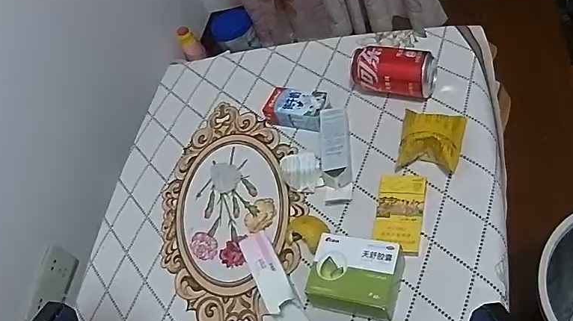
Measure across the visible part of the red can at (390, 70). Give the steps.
Physical size ≈ 11.5 cm
Opposite edges: (351, 66), (435, 76)
Apparent size = √((435 - 351)² + (76 - 66)²) = 85 px
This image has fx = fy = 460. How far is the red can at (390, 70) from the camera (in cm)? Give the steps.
Distance from the camera = focal length · physical size / apparent size = 460 · 11.5 / 85 = 62.2 cm
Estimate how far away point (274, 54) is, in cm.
77.3
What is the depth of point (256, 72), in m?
0.762
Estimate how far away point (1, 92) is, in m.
0.787
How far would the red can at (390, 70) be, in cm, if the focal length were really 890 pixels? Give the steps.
Distance from the camera = focal length · physical size / apparent size = 890 · 11.5 / 85 = 120.4 cm
